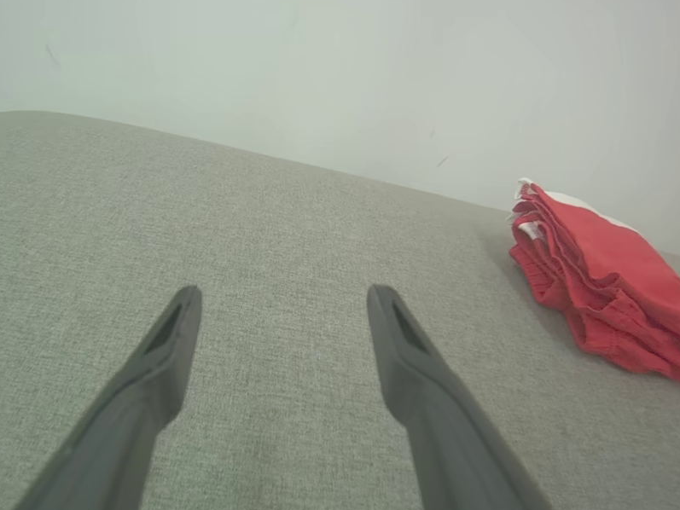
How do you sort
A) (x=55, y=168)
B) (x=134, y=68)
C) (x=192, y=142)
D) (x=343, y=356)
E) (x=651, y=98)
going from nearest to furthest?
(x=343, y=356)
(x=55, y=168)
(x=192, y=142)
(x=134, y=68)
(x=651, y=98)

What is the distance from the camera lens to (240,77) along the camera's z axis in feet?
1.939

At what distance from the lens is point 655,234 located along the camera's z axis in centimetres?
78.0

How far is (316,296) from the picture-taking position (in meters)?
0.261

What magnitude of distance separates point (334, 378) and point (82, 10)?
1.988ft

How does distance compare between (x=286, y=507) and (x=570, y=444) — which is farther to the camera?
(x=570, y=444)

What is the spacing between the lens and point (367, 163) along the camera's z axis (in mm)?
673

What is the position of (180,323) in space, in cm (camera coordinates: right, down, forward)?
(-3.6, 1.5, 8.8)

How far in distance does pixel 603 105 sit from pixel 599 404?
1.842 feet

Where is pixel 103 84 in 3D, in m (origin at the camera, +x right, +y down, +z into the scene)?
(-0.340, -0.250, 0.567)

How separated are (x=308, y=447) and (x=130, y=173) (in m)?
0.268

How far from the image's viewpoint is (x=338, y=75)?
1.994ft

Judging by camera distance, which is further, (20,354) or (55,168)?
(55,168)

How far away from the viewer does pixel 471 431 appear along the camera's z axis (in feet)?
0.226

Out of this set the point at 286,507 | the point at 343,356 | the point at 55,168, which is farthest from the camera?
the point at 55,168

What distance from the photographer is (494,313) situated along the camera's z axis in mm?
301

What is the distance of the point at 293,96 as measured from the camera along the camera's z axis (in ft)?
2.013

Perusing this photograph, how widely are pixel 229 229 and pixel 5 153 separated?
21.4 cm

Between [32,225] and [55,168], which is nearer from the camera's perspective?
[32,225]

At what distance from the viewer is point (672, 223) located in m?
0.777

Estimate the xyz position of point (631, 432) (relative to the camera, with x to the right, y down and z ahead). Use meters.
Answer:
(0.170, 0.104, 0.251)

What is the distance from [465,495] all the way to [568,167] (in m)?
0.751

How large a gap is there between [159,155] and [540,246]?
33.4 centimetres
